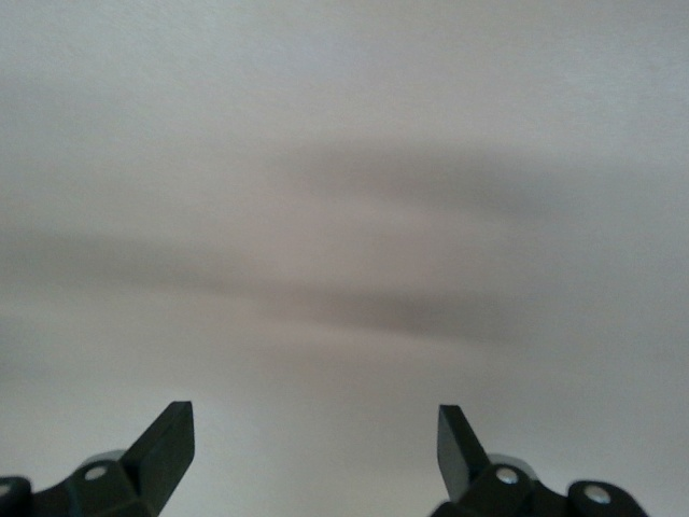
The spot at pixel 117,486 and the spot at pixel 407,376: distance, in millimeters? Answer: approximately 254 mm
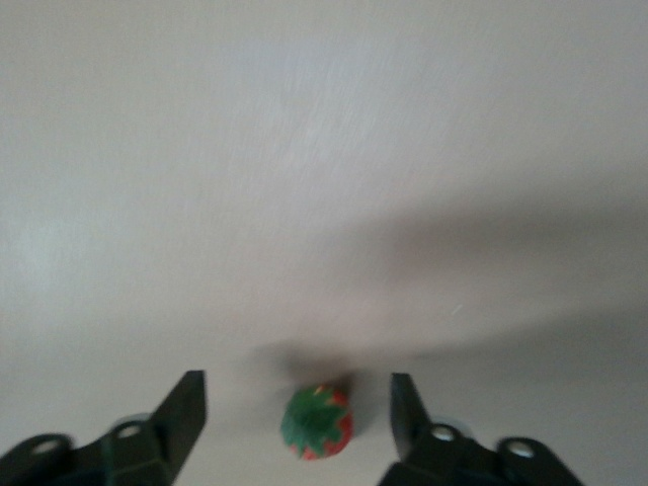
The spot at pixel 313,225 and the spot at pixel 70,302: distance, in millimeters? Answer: approximately 156 mm
